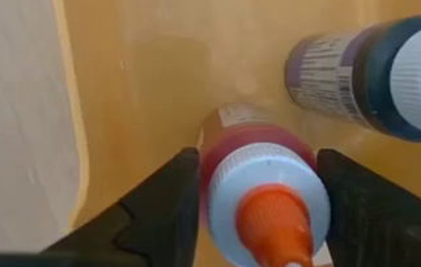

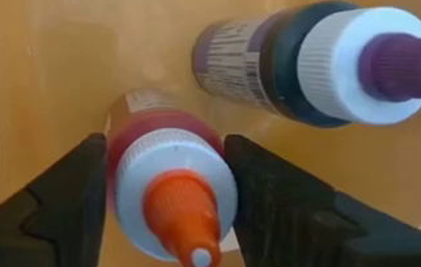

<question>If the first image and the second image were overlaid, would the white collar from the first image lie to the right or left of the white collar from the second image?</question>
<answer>right</answer>
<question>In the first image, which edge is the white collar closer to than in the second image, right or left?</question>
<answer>right</answer>
